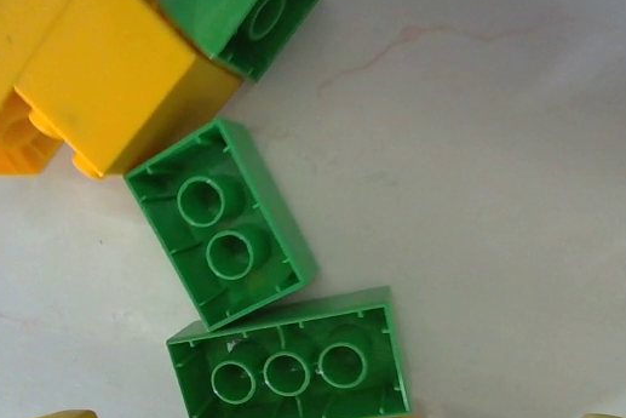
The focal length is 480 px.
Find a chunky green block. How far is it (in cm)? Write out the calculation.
Pixel: (208, 198)
Opposite edges: (167, 254), (278, 192)
Apparent span = sqrt((278 - 167)^2 + (254 - 192)^2) = 127 px
Physical span ≈ 3.4 cm
Depth = focal length * physical span / apparent span = 480 * 3.4 / 127 = 12.9 cm
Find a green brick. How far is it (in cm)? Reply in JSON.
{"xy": [241, 19], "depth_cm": 10.5}
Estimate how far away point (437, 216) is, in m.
0.14
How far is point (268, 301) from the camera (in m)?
0.13
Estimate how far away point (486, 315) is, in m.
0.14
